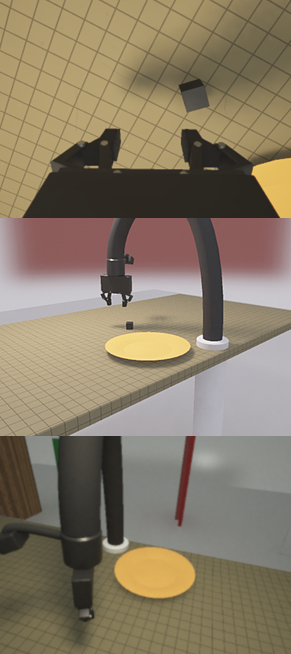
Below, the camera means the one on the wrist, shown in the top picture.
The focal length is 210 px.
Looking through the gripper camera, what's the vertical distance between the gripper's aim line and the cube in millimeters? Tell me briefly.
Moving 9 millimeters up aligns it.
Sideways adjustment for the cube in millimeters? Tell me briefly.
Something like 43 millimeters to the right.
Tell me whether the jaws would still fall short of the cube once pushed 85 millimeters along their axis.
No.
